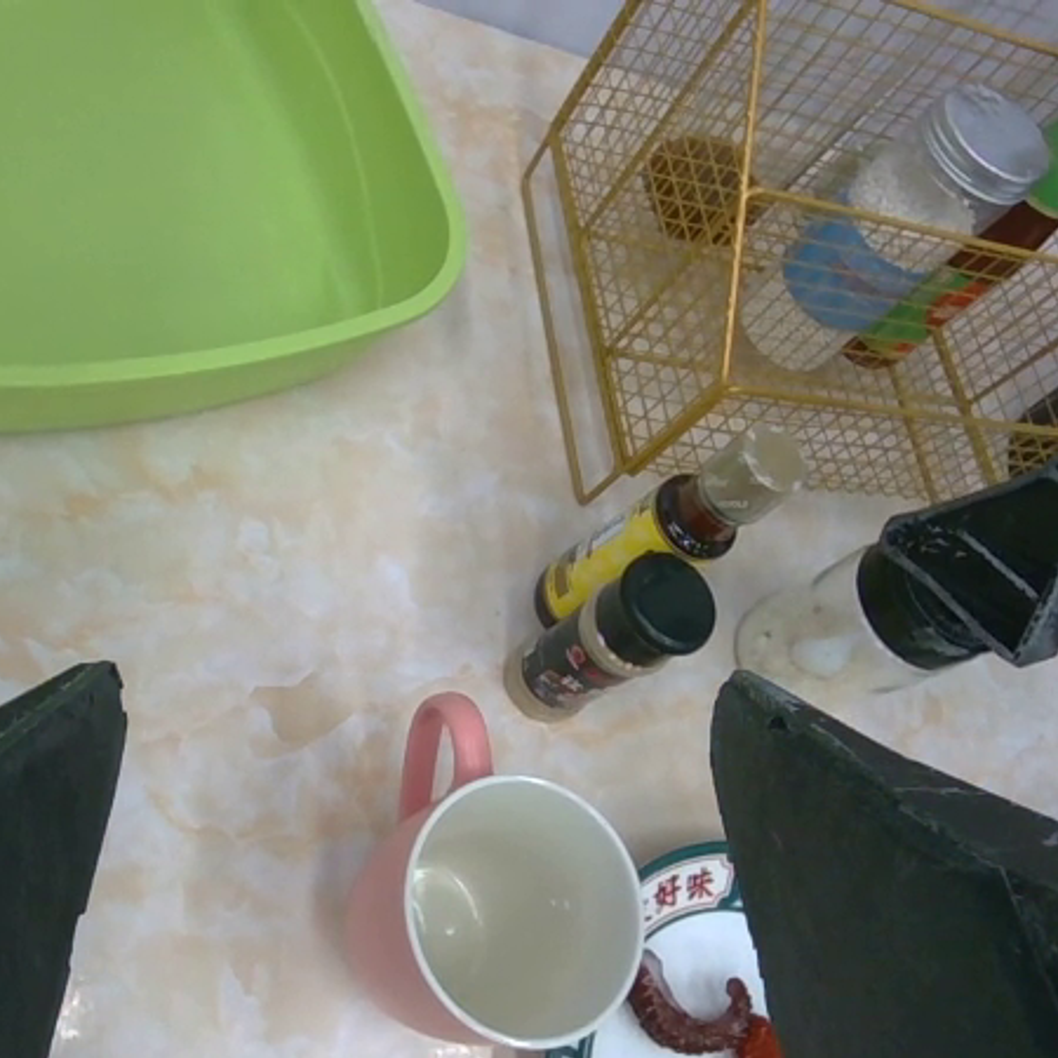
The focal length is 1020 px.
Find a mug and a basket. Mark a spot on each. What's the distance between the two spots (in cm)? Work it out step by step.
Mug: pixel (497, 887), depth ≈ 38.4 cm
Basket: pixel (628, 205), depth ≈ 60.8 cm
Difference across the image ≈ 35.2 cm
Depth difference = 60.8 - 38.4 = 22.4 cm
Straight-line distance = √(difference across the image² + depth difference²) = √(35.2² + 22.4²) = 41.7 cm
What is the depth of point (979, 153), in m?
0.428
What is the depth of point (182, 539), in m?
0.432
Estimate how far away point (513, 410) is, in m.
0.524
